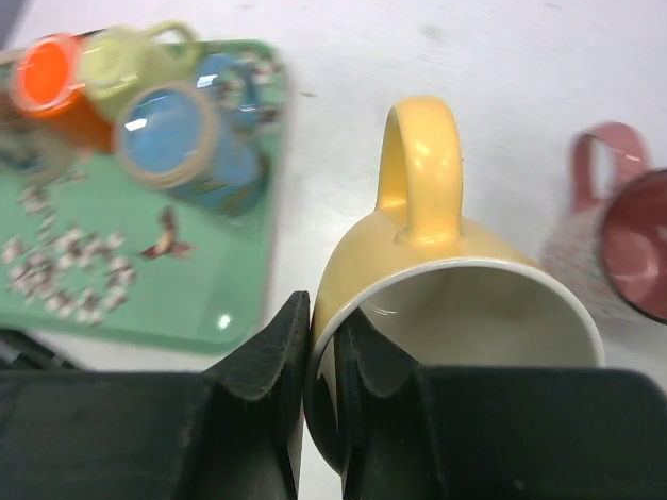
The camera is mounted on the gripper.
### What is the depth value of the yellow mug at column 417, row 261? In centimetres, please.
about 10.3 centimetres

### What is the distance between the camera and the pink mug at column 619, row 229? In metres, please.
about 0.321 metres

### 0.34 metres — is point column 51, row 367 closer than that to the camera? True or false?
false

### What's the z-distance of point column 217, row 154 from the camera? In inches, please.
about 11.9 inches

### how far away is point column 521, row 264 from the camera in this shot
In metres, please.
about 0.102 metres

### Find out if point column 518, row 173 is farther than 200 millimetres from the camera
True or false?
true

